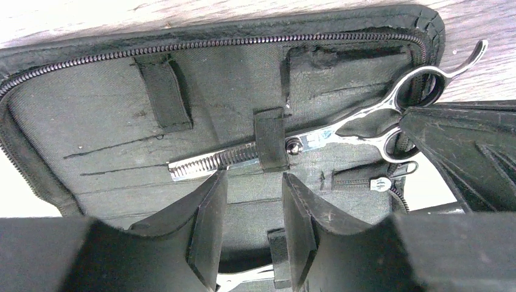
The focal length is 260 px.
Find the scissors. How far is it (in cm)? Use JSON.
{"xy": [305, 140], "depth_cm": 14.4}
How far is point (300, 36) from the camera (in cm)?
11.3
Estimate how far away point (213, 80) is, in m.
0.12
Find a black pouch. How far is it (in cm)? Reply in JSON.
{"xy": [92, 89], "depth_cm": 11.8}
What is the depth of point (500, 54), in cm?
13.5
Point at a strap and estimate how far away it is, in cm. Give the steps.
Pixel: (156, 71)
Opposite edges: (150, 55), (178, 130)
Size in pixels = √((178 - 150)² + (130 - 55)²) = 80 px
Real size ≈ 3.8 cm
Distance from the camera = focal length · real size / size in pixels = 260 · 3.8 / 80 = 12.3 cm
